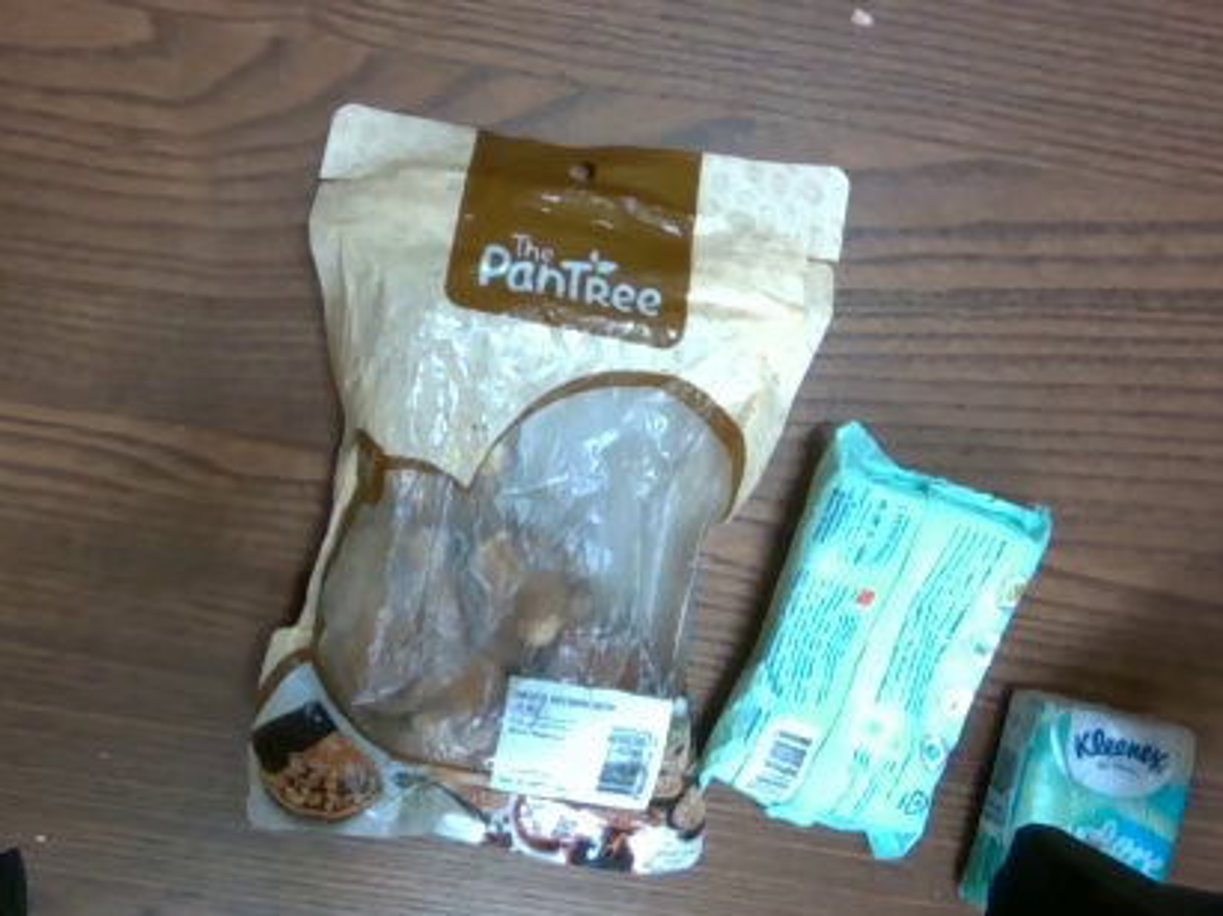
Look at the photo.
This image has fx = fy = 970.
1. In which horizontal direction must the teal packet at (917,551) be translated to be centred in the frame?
Left
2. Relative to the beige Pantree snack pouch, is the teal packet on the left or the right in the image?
Right
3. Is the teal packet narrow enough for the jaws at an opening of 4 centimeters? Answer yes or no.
No
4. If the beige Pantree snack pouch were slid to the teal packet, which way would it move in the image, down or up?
Down
